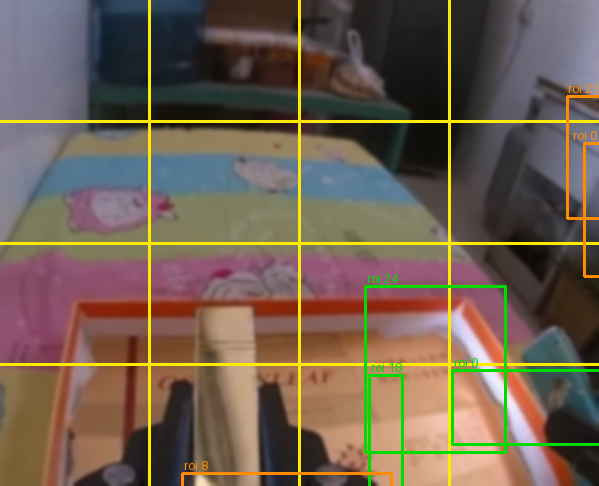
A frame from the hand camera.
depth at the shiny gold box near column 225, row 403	106 mm
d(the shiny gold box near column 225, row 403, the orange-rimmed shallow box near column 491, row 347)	260 mm
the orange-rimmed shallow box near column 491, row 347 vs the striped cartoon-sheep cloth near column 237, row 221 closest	the orange-rimmed shallow box
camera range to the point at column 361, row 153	707 mm
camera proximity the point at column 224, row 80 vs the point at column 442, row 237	the point at column 442, row 237
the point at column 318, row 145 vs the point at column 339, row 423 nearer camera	the point at column 339, row 423
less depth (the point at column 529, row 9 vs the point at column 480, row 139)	the point at column 529, row 9
